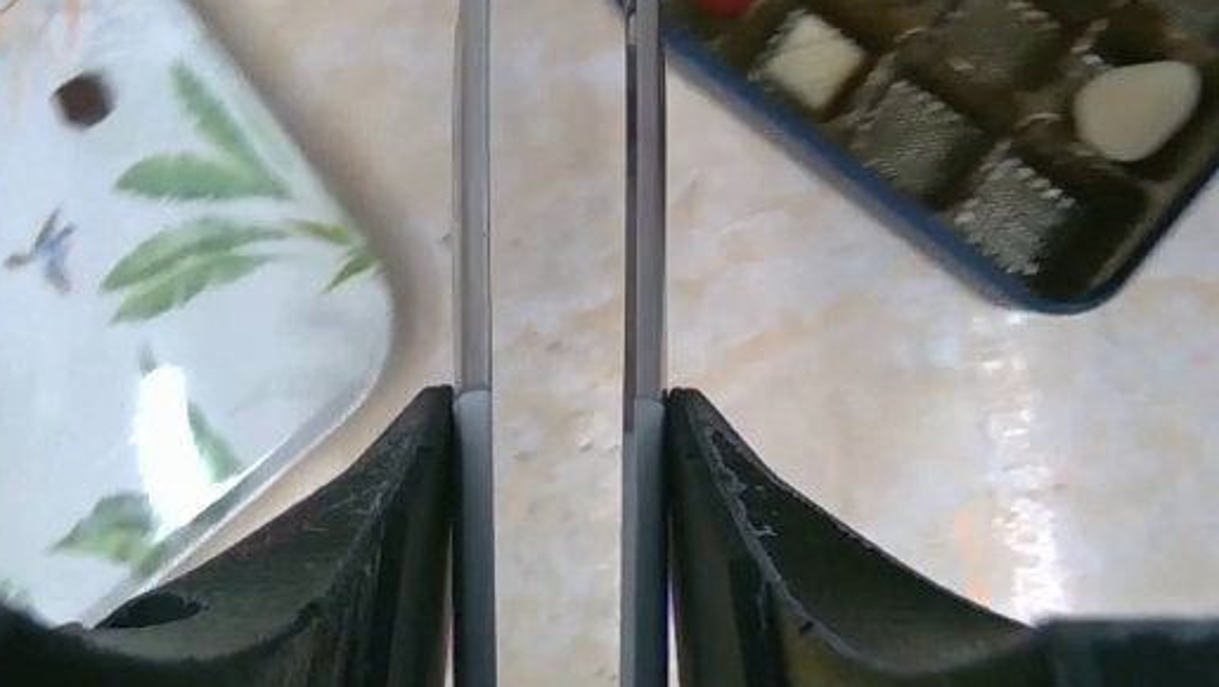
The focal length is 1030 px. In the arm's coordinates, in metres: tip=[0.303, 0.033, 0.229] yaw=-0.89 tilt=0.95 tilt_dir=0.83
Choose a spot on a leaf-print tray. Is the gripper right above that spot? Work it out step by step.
Leaf-print tray: pixel (60, 332)
Spot straight below the gripper: (699, 364)
Gap right in the image ≈ -0.251 m
Gap up in the image ≈ 0.008 m
Image right, in the arm's axes = (cos(yaw), sin(yaw)) = (cos(-0.89), sin(-0.89)) = (0.629, -0.777)
Image up, in the arm's axes = (-sin(yaw), cos(yaw)) = (0.777, 0.629)
Move = gap right × image right + gap up × image up = -0.251 × (0.629, -0.777) + 0.008 × (0.777, 0.629) = (-0.152, 0.200) m
Target = tip + move = (0.303, 0.033) + (-0.152, 0.200) = (0.151, 0.233) m
Distance to move = √((-0.152)² + 0.200²) = 0.251 m
Lined up (within 0.02 m)? 0.251 ≥ 0.02, so no
